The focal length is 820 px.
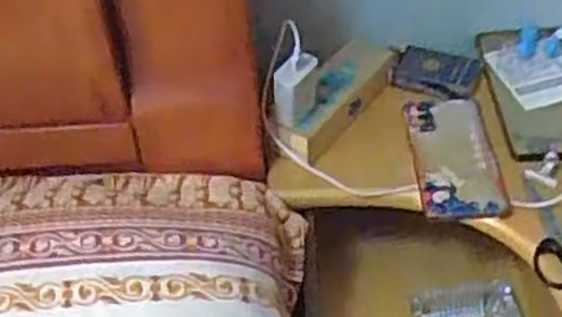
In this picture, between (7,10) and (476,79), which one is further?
(476,79)

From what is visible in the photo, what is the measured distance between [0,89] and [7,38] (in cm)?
6.0

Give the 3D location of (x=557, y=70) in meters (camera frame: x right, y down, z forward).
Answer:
(0.294, -0.093, 0.915)

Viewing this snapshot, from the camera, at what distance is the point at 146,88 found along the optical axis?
29.39 inches

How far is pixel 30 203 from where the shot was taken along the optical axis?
744 mm

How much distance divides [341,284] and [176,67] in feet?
0.979

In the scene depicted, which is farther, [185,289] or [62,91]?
[62,91]

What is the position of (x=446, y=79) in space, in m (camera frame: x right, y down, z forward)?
(0.174, -0.083, 0.893)

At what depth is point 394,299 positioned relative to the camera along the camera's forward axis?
885 mm

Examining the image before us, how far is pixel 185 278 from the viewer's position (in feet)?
2.183

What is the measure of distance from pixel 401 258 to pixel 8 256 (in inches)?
15.56

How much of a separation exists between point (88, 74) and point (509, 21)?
473 millimetres

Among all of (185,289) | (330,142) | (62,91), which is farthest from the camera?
(330,142)

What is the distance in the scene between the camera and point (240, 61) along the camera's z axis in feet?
2.431

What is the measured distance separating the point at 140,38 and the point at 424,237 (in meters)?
0.352

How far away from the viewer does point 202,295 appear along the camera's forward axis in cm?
65.7

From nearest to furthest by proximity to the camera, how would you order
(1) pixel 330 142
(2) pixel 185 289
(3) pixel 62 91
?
1. (2) pixel 185 289
2. (3) pixel 62 91
3. (1) pixel 330 142

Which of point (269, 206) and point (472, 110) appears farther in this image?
point (472, 110)

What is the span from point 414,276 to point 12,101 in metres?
0.443

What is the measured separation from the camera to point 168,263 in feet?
2.220

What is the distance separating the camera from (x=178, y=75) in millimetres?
741

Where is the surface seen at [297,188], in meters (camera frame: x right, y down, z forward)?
(0.016, 0.029, 0.791)

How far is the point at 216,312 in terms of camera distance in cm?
64.7
